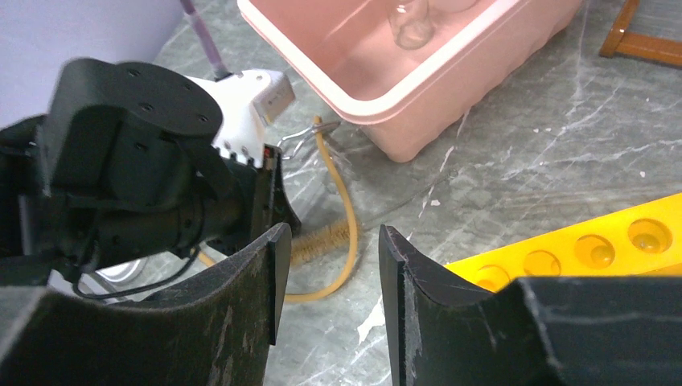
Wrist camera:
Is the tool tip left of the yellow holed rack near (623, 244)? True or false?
true
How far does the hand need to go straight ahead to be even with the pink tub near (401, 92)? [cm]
12.4
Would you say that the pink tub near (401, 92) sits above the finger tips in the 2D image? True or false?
true
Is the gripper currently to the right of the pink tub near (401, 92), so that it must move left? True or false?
false
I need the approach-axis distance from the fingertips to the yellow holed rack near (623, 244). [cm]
3.0
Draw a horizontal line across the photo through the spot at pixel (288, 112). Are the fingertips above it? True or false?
false
